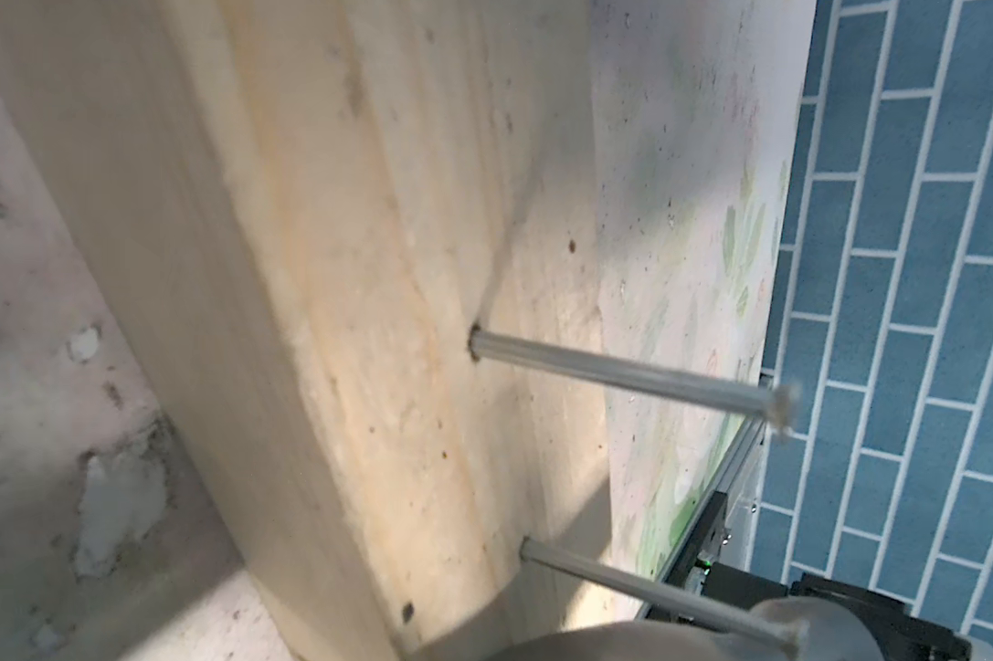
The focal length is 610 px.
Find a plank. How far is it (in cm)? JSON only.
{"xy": [284, 64], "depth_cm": 5.9}
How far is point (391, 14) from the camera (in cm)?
6.8
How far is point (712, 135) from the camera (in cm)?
31.8
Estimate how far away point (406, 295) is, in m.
0.079
